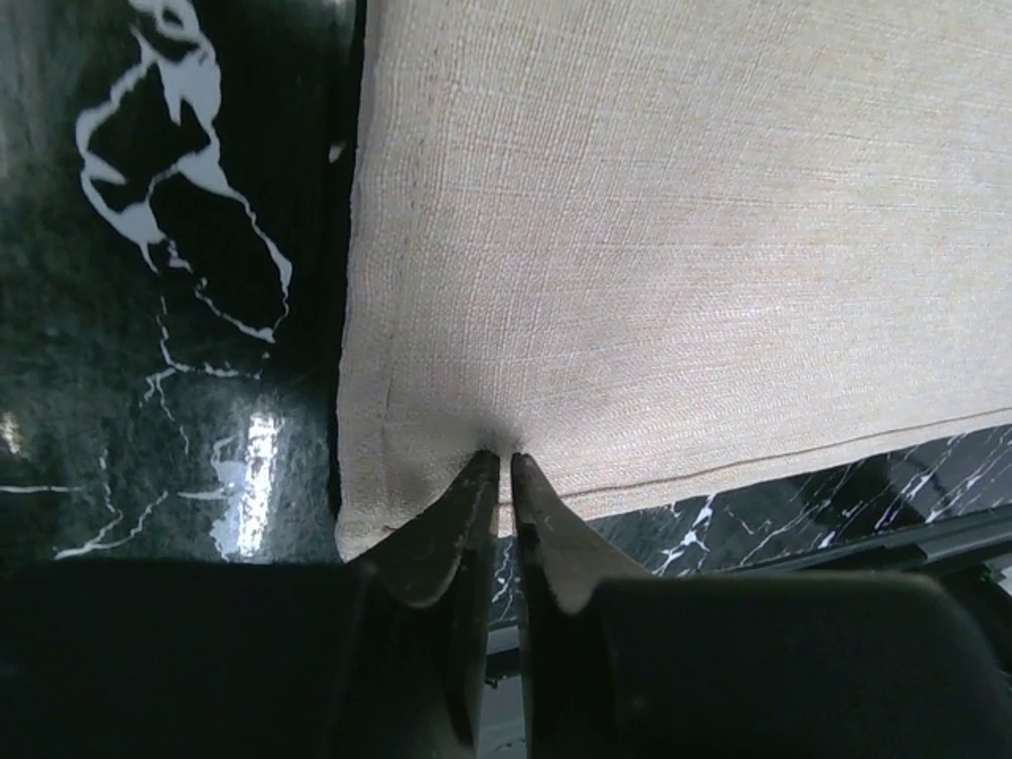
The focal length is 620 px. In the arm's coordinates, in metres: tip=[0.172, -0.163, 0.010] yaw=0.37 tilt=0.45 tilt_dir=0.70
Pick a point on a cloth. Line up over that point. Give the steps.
Cloth: at (683, 249)
Where the gripper would land: (495, 457)
Gap right in the image ≈ 0.043 m
Gap up in the image ≈ 0.049 m
Image right, in the arm's axes = (cos(yaw), sin(yaw)) = (cos(0.37), sin(0.37)) = (0.932, 0.362)
Image up, in the arm's axes = (-sin(yaw), cos(yaw)) = (-0.362, 0.932)
Move = gap right × image right + gap up × image up = 0.043 × (0.932, 0.362) + 0.049 × (-0.362, 0.932) = (0.022, 0.061) m
Target = tip + move = (0.172, -0.163) + (0.022, 0.061) = (0.194, -0.102) m
Length of the move = √(0.022² + 0.061²) = 0.065 m
Already lined up (within 0.02 m)? 0.065 ≥ 0.02, so no
